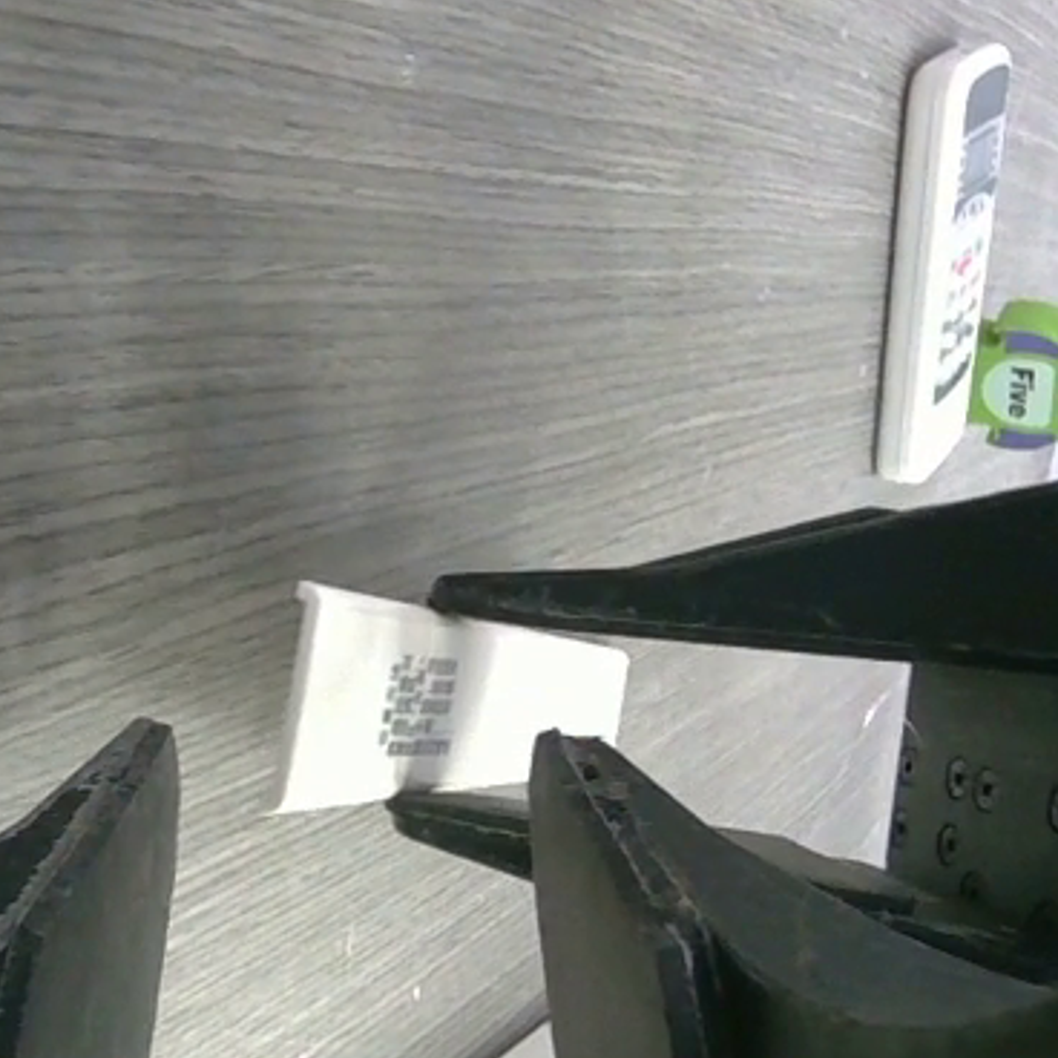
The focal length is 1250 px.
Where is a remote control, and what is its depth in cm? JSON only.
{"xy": [958, 84], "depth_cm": 35.8}
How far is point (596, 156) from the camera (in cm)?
23.5
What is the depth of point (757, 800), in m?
0.405
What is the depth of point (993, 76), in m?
0.377
